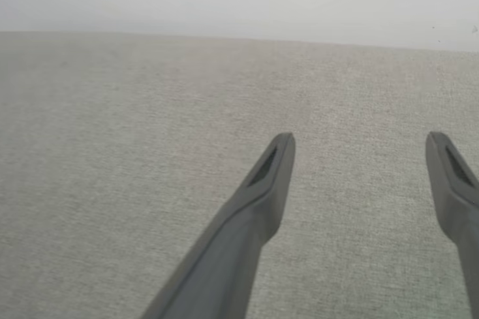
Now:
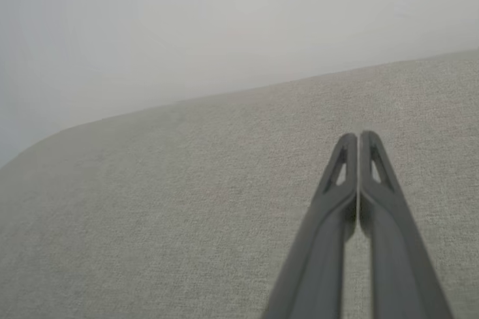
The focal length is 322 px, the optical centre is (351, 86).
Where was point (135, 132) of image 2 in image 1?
[5, 67]
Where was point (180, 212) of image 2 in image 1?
out of view
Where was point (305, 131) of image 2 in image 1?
[200, 129]
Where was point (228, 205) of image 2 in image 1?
[56, 225]
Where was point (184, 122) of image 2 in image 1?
[66, 68]
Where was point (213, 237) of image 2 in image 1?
[18, 273]
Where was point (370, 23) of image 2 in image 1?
out of view
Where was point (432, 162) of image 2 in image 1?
[346, 229]
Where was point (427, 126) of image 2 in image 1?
[357, 165]
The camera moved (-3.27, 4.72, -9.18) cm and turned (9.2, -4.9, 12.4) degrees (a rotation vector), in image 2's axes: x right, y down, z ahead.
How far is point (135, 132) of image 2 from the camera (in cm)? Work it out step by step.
In image 1: (5, 67)
Lens distortion: too large to triangulate
Depth by eye ~ 45.0 cm
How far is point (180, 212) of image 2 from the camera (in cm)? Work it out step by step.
In image 1: out of view, so can't triangulate
Depth by eye ~ 28.3 cm
